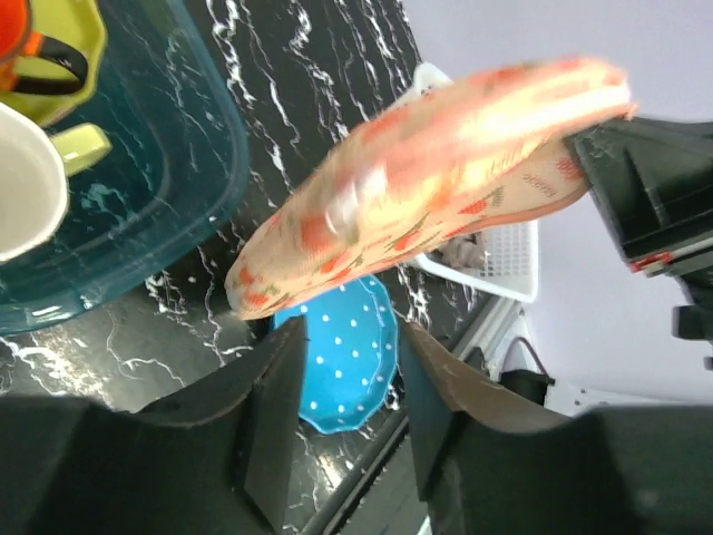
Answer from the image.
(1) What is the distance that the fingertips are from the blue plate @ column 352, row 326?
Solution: 38.0cm
